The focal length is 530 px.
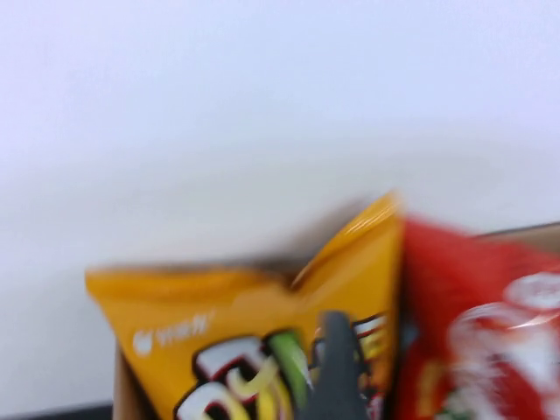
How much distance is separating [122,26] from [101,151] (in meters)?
0.07

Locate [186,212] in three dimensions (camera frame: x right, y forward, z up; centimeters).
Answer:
(-5.1, 30.1, 0.3)

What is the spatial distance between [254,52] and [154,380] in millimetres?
178

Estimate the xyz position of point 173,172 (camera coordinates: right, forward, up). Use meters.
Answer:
(-0.054, 0.280, 0.023)

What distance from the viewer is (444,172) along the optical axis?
0.32m

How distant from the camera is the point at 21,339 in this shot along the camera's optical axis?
351 mm

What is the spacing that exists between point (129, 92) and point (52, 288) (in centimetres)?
14.6

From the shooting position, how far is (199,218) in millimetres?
306

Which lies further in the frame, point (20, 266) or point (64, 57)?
point (20, 266)

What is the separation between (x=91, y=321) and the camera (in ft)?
1.16

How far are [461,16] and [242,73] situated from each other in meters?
0.10

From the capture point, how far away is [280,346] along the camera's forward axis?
26.2 cm

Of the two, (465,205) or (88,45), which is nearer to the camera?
(88,45)

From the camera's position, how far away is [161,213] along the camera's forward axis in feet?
0.98

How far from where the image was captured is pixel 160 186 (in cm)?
28.5

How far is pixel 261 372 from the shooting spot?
26.8 cm

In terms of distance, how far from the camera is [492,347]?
0.29 m

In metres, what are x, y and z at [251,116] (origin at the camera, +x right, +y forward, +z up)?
(-0.013, 0.264, 0.050)

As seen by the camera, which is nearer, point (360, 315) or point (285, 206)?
point (360, 315)

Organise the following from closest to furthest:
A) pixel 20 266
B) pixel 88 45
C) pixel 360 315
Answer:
pixel 88 45, pixel 360 315, pixel 20 266

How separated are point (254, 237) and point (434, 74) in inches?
5.46

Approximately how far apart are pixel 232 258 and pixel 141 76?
136 millimetres

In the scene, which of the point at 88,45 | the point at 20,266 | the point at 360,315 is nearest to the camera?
the point at 88,45
